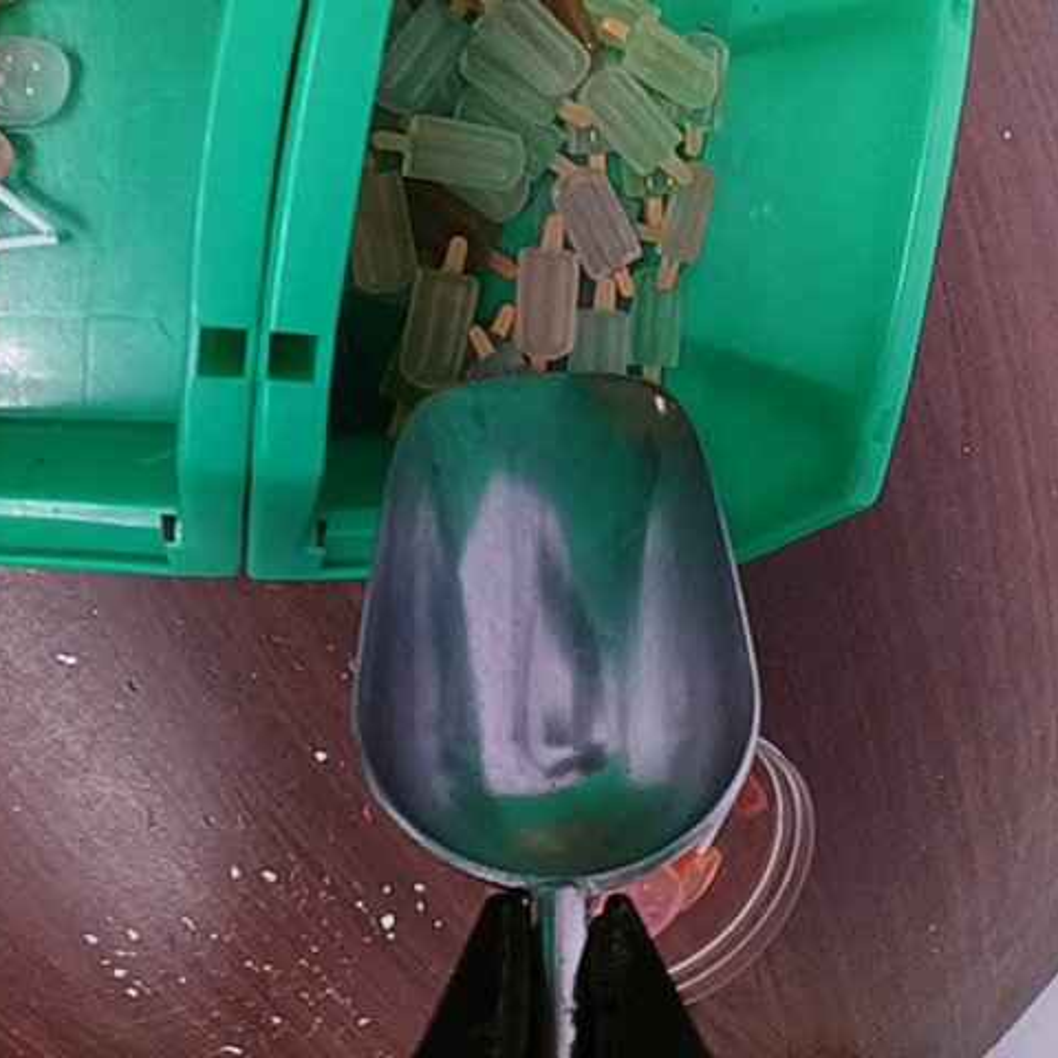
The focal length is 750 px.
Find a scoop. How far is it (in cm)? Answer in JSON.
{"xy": [560, 684], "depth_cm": 9.8}
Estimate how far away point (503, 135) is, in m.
0.16
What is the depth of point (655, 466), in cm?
11.6
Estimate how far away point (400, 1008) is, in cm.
20.9
